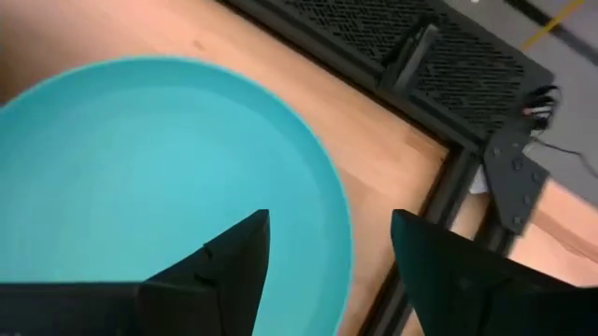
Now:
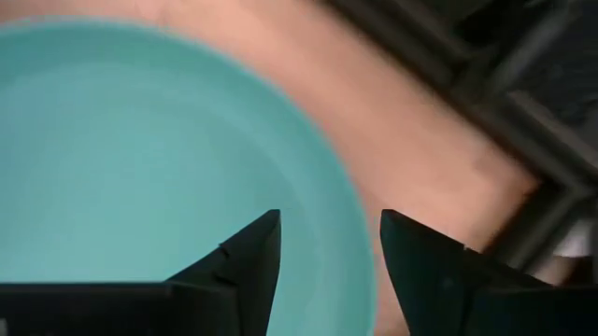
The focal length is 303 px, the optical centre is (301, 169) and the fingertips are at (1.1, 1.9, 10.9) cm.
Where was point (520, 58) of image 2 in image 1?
[413, 68]
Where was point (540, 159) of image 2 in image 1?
[443, 131]
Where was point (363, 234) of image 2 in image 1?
[346, 214]
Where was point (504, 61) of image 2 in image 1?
[403, 70]
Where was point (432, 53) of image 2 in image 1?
[360, 69]
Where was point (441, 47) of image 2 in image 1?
[365, 65]
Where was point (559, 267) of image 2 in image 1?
[474, 204]
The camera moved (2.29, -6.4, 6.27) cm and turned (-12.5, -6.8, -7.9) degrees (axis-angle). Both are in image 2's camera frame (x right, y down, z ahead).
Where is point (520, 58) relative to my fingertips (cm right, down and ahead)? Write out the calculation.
Same point in image 1: (413, 68)
Lens distortion: small
Without the rotation = (413, 68) rotated by (12.5, 6.8, 7.9) degrees = (491, 1)
Shift in y = 1 - 58 = -57 px
Pixels from centre = 1 - 169 = -168 px
Depth = (focal length * move down - pixels from centre * move ahead) / shift = (303 * (-6.4) - (-168) * 6.27) / (-57) = (-1939.2 - (-1053.36)) / (-57) = -885.84 / (-57) = 15.5 cm
Right of the camera: about 11.4 cm
Down from the camera: about -5.8 cm
From the fingertips = (right, down, depth) - fingertips = (11.4, -5.8, 15.5) - (1.1, 1.9, 10.9) = (10.3, -7.7, 4.6) cm
Would closing now pinch that exact spot? no
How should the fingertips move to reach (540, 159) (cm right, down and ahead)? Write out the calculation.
Same point in image 1: (443, 131)
Lens distortion: small
Without the rotation = (443, 131) rotated by (12.5, 6.8, 7.9) degrees = (507, 81)
Shift in y = 81 - 159 = -78 px
Pixels from centre = 81 - 169 = -88 px
Depth = (focal length * move down - pixels from centre * move ahead) / shift = (303 * (-6.4) - (-88) * 6.27) / (-78) = (-1939.2 - (-551.76)) / (-78) = -1387.44 / (-78) = 17.8 cm
Right of the camera: about 14.3 cm
Down from the camera: about -0.6 cm
From the fingertips = (right, down, depth) - fingertips = (14.3, -0.6, 17.8) - (1.1, 1.9, 10.9) = (13.2, -2.5, 6.9) cm
Would closing now pinch that exact spot? no
